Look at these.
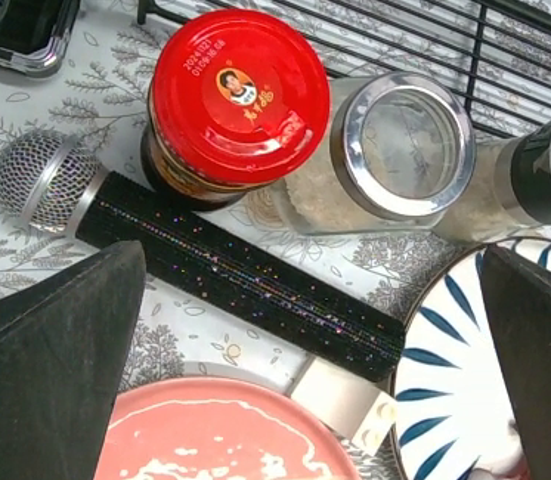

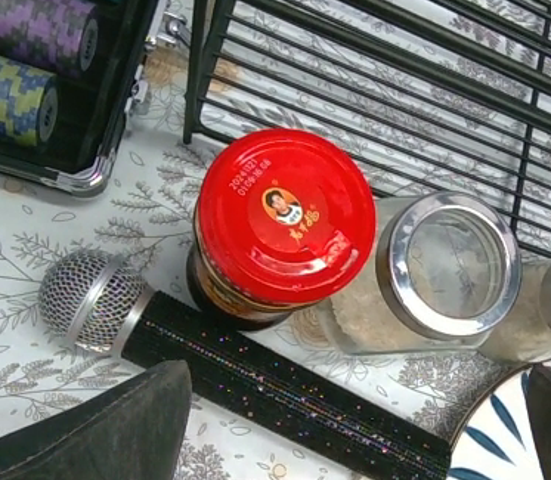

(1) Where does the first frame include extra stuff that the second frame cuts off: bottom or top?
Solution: bottom
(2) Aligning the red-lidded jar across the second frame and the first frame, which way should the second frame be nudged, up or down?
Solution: up
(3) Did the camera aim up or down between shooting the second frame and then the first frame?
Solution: down
